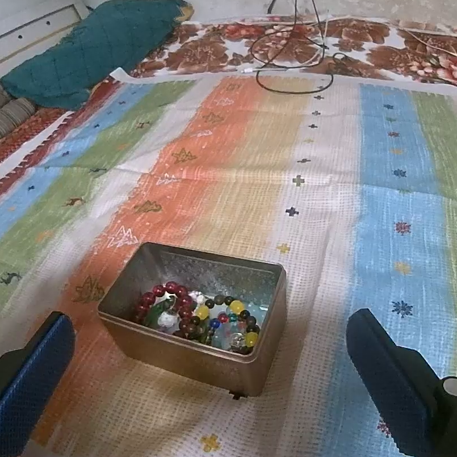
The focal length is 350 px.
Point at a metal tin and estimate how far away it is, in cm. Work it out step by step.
Position in the image: (259, 282)
Edge pixels: (172, 371), (213, 254)
Size in pixels = sqrt((213 - 172)^2 + (371 - 254)^2) = 124 px
True size: about 11.3 cm
Depth = focal length * true size / size in pixels = 350 * 11.3 / 124 = 31.9 cm
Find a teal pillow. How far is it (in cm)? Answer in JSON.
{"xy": [120, 31], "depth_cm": 97.1}
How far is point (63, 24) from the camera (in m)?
1.133
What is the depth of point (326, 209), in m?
0.424
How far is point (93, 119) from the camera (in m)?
0.774
